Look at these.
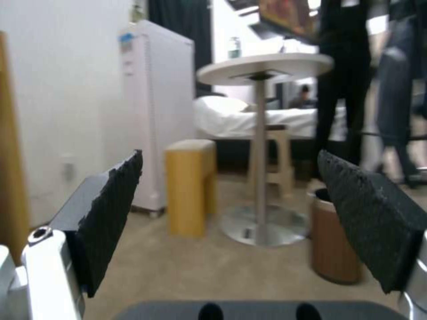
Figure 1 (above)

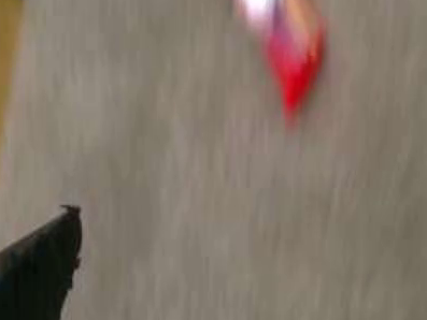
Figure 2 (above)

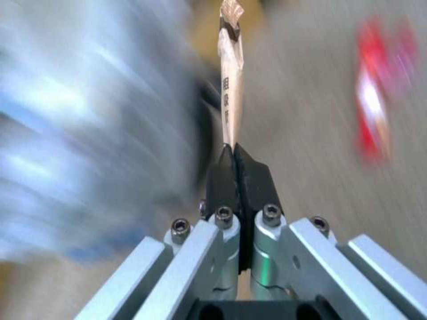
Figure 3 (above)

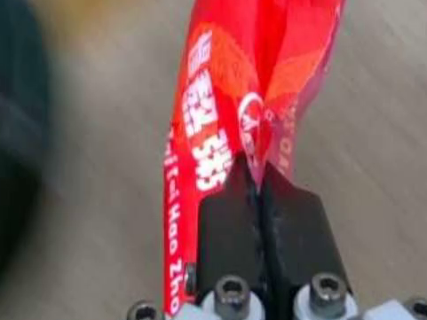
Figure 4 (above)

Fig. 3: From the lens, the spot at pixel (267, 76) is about 0.55 meters away.
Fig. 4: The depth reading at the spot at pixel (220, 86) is 0.13 meters.
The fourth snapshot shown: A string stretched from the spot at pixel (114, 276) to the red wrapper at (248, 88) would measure 0.17 meters.
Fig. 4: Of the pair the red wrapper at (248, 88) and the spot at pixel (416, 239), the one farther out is the spot at pixel (416, 239).
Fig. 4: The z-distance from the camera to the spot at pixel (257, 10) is 0.13 meters.
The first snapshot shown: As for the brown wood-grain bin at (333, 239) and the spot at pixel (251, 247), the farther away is the spot at pixel (251, 247).
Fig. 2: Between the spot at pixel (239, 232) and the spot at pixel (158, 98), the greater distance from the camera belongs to the spot at pixel (158, 98).
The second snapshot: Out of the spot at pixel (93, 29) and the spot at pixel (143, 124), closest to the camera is the spot at pixel (143, 124).
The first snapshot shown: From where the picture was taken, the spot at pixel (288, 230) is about 1.33 meters away.
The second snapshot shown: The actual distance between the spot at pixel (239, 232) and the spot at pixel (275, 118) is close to 0.08 meters.
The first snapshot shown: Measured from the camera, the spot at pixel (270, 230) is 1.34 meters away.
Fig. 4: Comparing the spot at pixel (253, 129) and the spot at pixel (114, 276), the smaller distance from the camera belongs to the spot at pixel (253, 129).
